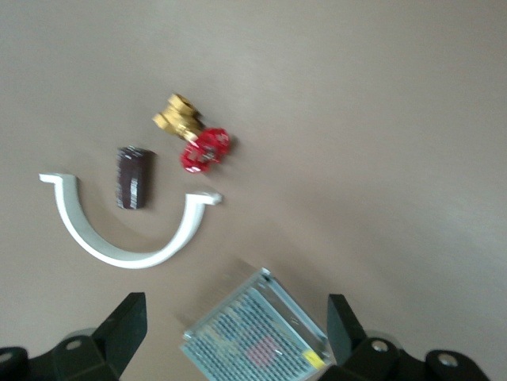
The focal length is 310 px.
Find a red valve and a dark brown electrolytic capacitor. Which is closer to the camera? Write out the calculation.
Red valve: pixel (207, 150), depth ≈ 27.6 cm
Dark brown electrolytic capacitor: pixel (135, 160), depth ≈ 30.8 cm
Comparison: 27.6 < 30.8
Closer: red valve
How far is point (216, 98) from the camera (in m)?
0.305
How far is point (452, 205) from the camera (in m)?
0.279
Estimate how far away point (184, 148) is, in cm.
32.0
